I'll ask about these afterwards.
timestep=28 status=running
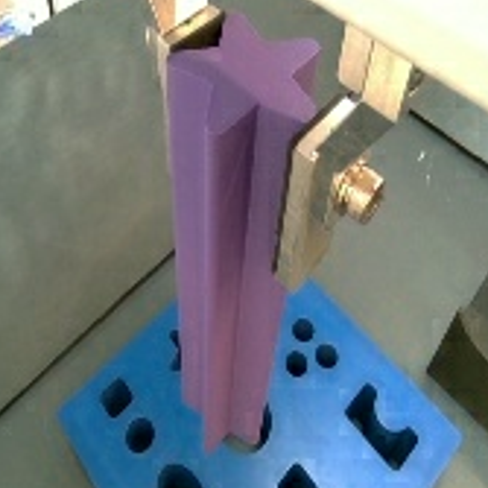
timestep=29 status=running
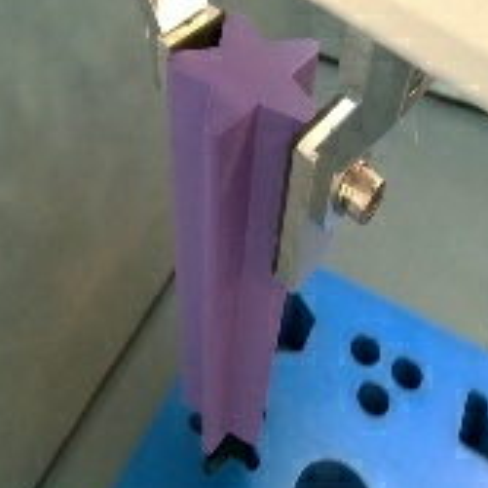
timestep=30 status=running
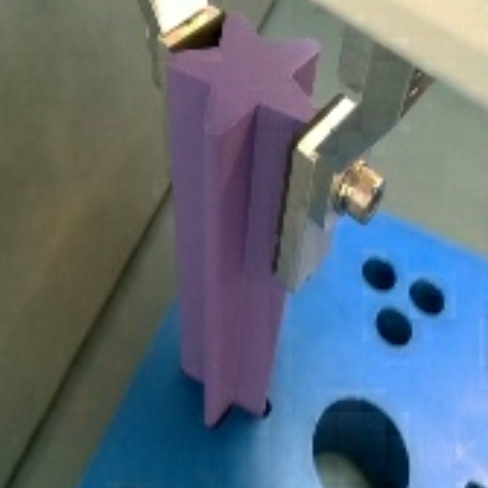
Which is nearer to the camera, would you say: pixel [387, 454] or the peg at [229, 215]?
the peg at [229, 215]

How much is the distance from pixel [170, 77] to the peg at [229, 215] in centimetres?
Estimated: 3.2 centimetres.

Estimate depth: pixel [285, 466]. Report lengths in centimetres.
Roughly 20.1 centimetres.

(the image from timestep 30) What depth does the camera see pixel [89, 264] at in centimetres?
29.9 centimetres from the camera.

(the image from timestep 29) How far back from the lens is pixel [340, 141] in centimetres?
That's 11.3 centimetres.

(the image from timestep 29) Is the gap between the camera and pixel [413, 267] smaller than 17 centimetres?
No.

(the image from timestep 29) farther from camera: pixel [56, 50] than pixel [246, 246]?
Yes.

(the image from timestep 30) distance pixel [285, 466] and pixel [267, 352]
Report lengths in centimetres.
Looks like 5.4 centimetres.

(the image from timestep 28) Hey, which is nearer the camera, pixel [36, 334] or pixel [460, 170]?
It looks like pixel [36, 334] is nearer.

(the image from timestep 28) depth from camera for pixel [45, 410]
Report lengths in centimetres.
Looks like 41.2 centimetres.

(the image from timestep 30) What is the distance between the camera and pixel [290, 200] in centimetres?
About 12.0 centimetres.

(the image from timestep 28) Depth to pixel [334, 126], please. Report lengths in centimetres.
Its depth is about 11.5 centimetres.

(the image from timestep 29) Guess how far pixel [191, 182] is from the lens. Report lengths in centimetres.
Looks like 13.9 centimetres.

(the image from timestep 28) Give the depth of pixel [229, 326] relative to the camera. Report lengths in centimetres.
17.1 centimetres.

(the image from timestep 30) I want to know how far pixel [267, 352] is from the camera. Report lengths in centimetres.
Around 17.2 centimetres.

